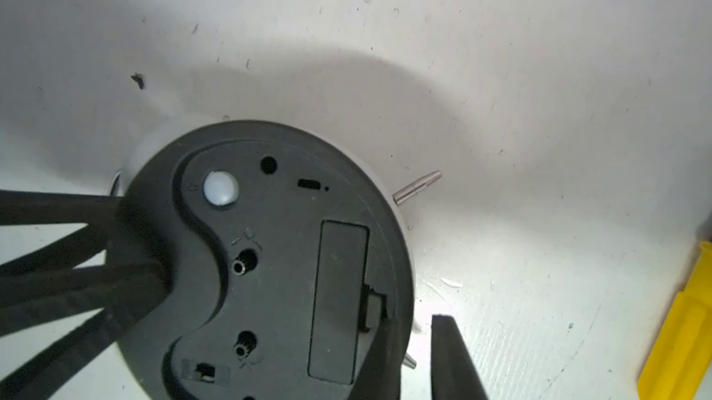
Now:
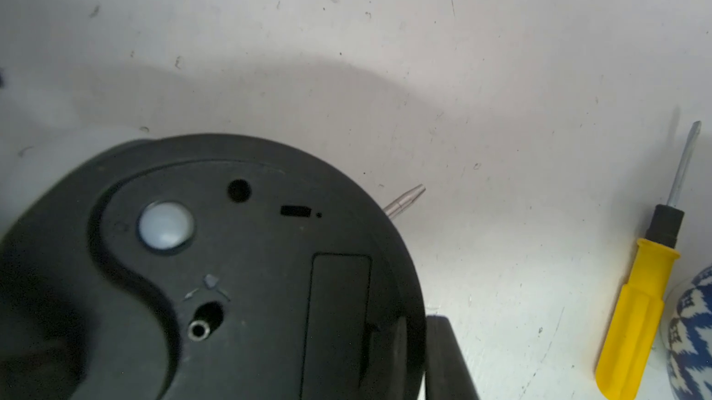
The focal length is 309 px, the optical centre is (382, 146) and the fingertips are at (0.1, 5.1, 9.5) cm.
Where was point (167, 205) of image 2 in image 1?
[221, 172]
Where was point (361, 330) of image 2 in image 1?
[360, 287]
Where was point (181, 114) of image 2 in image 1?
[250, 105]
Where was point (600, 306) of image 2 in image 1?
[648, 311]
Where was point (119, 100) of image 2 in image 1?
[211, 96]
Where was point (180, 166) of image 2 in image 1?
[229, 144]
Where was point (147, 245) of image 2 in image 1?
[208, 201]
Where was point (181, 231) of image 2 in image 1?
[229, 193]
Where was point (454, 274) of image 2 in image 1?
[475, 257]
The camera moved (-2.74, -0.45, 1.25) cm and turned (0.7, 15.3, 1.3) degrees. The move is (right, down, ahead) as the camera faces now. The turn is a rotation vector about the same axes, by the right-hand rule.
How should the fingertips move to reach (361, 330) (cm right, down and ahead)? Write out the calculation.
Same point in image 1: (360, 287)
Lens distortion: small
With the camera's turn undone = (360, 287) rotated by (-0.7, -15.3, -1.3) degrees = (277, 301)
Parallax in x = 277 - 361 = -84 px
Pixels from centre = 277 - 382 = -105 px
Depth = (focal length * move right - pixels from centre * move ahead) / parallax = (309 * (-2.74) - (-105) * 1.25) / (-84) = (-846.66 - (-131.25)) / (-84) = -715.41 / (-84) = 8.5 cm
Right of the camera: about -0.6 cm
Down from the camera: about 4.7 cm
Offset = (right, down, depth) - fingertips = (-0.6, 4.7, 8.5) - (0.1, 5.1, 9.5) = (-0.7, -0.4, -1.0) cm
Between the fingers? yes
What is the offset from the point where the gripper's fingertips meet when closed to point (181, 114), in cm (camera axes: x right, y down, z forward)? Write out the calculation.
Same point in image 1: (250, 105)
Lens distortion: small
With the camera's turn undone = (250, 105) rotated by (-0.7, -15.3, -1.3) degrees = (136, 107)
Parallax in x = 136 - 181 = -45 px
Pixels from centre = 136 - 382 = -246 px
Depth = (focal length * move right - pixels from centre * move ahead) / parallax = (309 * (-2.74) - (-246) * 1.25) / (-45) = (-846.66 - (-307.5)) / (-45) = -539.16 / (-45) = 12.0 cm
Right of the camera = (x - centre x) * depth / focal length = (181 - 382) * 12.0 / 309 = -7.8 cm
Down from the camera = (y - centre y) * depth / focal length = (114 - 146) * 12.0 / 309 = -1.2 cm
Offset = (right, down, depth) - fingertips = (-7.8, -1.2, 12.0) - (0.1, 5.1, 9.5) = (-7.9, -6.3, 2.5) cm
Between the fingers? no
